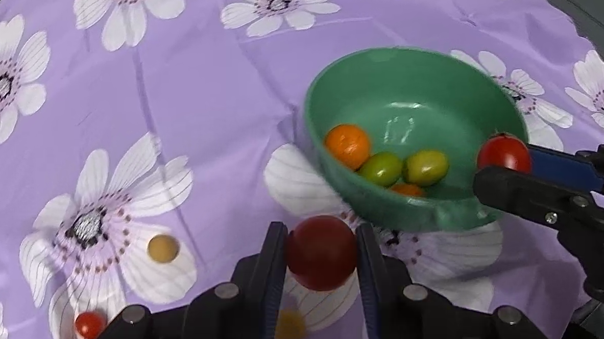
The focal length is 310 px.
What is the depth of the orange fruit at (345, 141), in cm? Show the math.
True size ≈ 4.4 cm
Edges: (331, 129), (367, 160)
Apparent size = √((367 − 331)² + (160 − 129)²) = 48 px
Distance = focal length × true size ÷ apparent size = 310 × 4.4 ÷ 48 = 28.4 cm
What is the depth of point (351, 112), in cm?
33.2
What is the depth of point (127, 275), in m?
0.23
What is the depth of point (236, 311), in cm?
7.1
